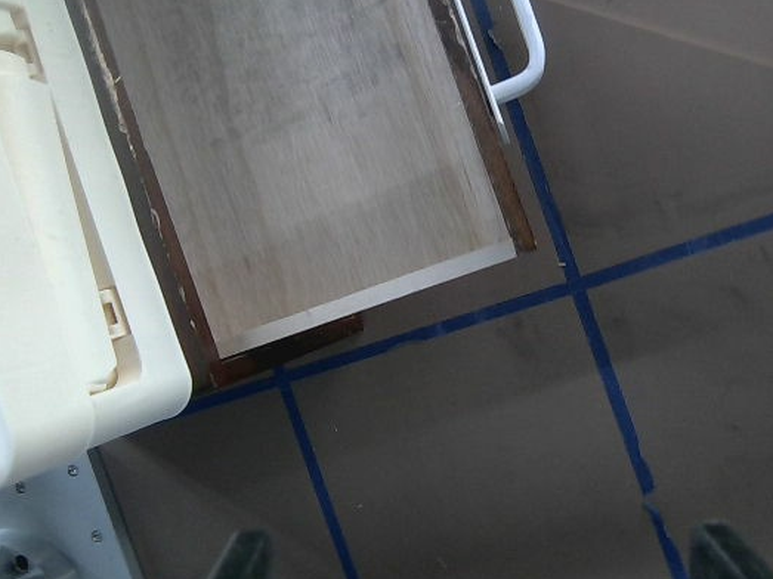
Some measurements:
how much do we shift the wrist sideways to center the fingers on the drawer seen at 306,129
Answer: left: 79 mm
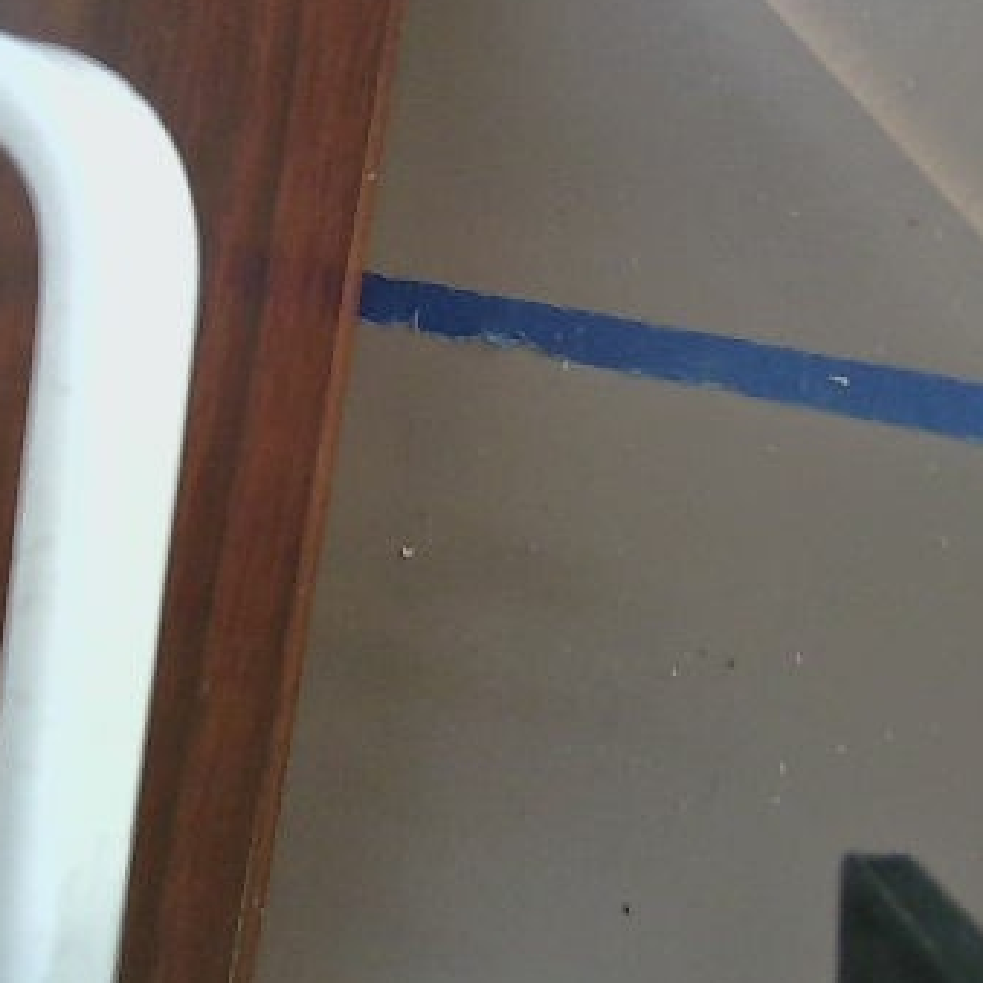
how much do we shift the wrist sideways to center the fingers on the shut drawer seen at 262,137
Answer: left: 21 mm
